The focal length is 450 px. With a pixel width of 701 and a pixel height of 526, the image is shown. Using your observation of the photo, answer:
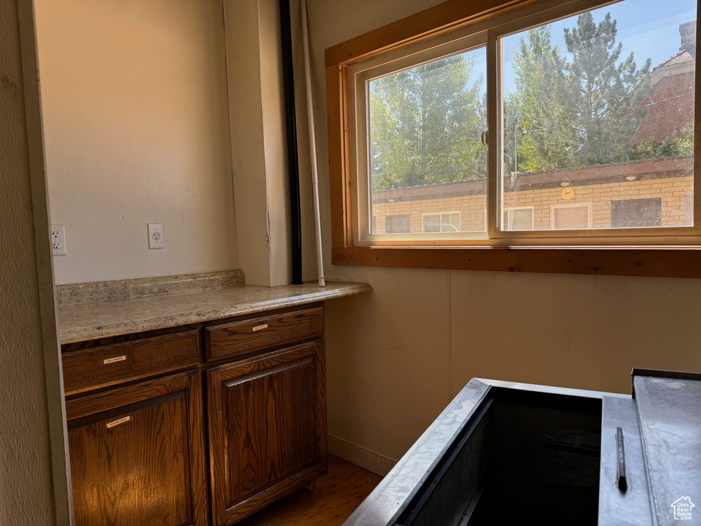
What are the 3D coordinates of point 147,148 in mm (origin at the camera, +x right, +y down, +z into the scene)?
(-880, -494, 1971)

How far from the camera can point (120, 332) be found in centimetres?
131

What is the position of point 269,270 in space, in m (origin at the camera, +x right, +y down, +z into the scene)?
(-0.39, 0.03, 2.17)

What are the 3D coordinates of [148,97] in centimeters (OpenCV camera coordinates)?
(-87, -72, 197)

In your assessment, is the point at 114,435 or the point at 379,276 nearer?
the point at 114,435

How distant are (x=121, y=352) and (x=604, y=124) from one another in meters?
1.78

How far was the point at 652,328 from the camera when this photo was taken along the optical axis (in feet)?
4.92

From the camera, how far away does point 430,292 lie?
2.01m

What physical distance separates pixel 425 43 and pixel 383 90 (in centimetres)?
30

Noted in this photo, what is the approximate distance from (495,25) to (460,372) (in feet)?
4.65

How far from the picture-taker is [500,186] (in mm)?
1841

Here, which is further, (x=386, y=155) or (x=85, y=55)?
(x=386, y=155)

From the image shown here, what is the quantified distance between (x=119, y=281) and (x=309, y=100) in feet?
4.02

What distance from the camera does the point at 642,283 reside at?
1.51 meters

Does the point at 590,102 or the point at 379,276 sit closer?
the point at 590,102

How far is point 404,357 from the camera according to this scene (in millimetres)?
2119

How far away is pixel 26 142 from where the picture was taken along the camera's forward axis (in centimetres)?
59

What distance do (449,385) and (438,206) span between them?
31.3 inches

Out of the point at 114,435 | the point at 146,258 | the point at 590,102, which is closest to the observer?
the point at 114,435

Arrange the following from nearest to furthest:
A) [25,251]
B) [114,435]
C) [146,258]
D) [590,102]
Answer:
[25,251] < [114,435] < [590,102] < [146,258]

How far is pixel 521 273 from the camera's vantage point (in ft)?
5.76

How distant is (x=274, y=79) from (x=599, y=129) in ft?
4.66

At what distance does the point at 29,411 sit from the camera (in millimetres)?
600
